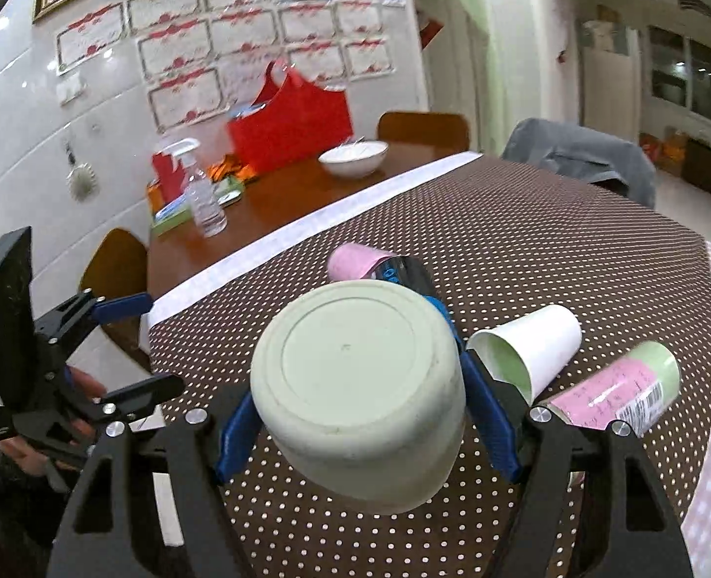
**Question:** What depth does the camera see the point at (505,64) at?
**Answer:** About 1555 millimetres.

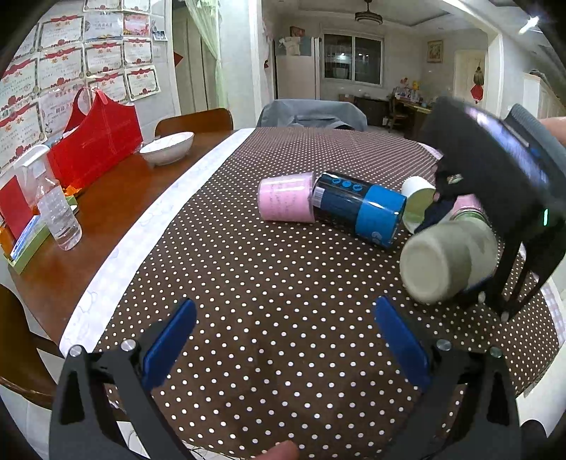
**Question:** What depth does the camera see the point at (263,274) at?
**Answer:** About 221 millimetres.

